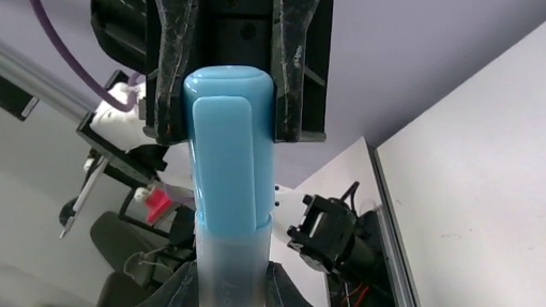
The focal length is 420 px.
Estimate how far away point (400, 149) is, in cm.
70.7
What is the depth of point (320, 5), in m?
0.17
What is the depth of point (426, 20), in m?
0.65
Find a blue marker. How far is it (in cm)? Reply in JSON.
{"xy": [229, 100], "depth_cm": 10.1}
